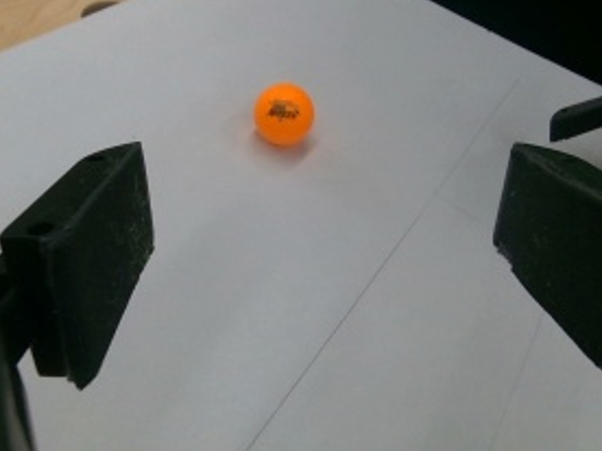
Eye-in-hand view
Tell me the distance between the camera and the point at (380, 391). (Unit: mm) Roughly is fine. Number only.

236

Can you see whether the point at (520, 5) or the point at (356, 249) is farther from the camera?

point at (520, 5)

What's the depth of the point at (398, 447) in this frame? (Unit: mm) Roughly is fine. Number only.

222

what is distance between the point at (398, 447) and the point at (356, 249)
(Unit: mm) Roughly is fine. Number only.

109

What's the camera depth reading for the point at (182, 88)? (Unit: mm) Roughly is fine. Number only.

340

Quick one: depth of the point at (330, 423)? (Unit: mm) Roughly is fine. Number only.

222

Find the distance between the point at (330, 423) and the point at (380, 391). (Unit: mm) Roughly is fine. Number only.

31

